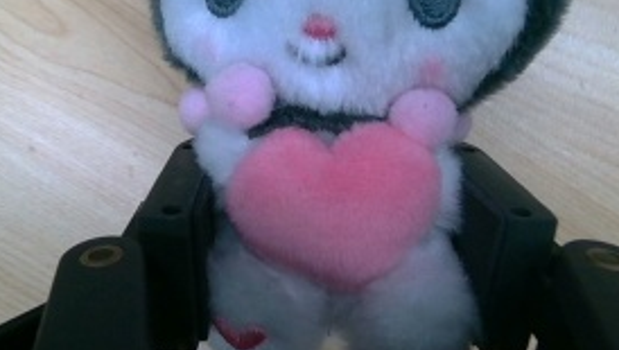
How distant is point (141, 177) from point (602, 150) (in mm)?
148

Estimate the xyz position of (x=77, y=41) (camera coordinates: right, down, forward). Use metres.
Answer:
(-0.077, -0.044, 0.156)

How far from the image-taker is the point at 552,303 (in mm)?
72

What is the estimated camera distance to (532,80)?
157mm

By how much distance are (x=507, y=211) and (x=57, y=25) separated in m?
0.149

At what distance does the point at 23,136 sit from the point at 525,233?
155mm

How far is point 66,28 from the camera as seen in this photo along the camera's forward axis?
156mm

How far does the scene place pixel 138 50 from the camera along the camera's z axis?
0.514ft

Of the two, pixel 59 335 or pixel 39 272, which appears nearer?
pixel 59 335

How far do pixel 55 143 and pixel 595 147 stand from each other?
0.175 meters

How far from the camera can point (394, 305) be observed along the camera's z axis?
7.6 cm

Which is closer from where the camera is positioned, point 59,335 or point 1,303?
point 59,335

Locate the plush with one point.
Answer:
(337,111)

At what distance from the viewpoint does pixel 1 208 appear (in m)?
0.161

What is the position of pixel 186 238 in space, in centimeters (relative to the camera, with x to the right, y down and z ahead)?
(-1.8, 0.9, 7.3)

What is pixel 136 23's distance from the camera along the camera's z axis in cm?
15.6

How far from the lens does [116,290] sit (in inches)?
2.44

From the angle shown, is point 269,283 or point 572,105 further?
point 572,105
